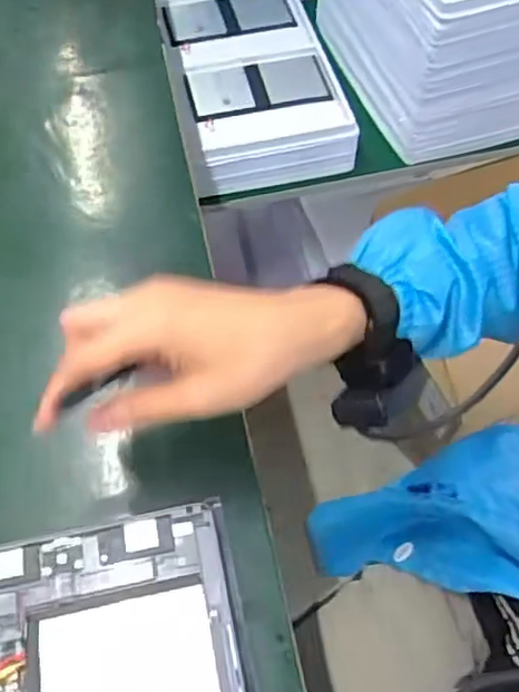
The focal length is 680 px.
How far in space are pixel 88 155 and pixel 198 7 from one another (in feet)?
1.578

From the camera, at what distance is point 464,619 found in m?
0.524

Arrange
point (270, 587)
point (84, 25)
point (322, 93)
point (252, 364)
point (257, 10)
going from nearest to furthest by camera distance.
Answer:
point (252, 364) < point (270, 587) < point (84, 25) < point (322, 93) < point (257, 10)

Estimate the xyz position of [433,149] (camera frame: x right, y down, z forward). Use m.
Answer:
(0.222, -0.250, 0.858)

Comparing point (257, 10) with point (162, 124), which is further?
point (257, 10)

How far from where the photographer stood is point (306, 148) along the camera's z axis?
0.809 meters

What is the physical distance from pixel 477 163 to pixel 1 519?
0.750 metres

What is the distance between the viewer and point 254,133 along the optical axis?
2.667 feet

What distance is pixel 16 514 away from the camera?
420 millimetres

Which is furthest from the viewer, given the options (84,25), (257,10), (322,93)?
(257,10)

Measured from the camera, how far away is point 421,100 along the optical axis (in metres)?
0.781

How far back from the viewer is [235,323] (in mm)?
355

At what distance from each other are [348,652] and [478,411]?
0.471 m

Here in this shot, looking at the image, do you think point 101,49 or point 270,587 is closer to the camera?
point 270,587

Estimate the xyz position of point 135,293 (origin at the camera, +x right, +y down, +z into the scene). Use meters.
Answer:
(-0.066, -0.028, 0.359)

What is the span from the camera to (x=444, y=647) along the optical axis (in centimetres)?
52.3

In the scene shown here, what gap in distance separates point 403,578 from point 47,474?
0.298 meters

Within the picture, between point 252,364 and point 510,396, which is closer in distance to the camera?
point 252,364

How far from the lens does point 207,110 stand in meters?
0.821

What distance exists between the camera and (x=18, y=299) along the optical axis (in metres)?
0.501

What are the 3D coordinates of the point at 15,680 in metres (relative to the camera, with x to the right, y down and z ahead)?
(-0.120, 0.163, 0.342)

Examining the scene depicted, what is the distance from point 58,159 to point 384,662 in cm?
47.9

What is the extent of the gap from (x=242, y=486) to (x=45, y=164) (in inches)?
12.74
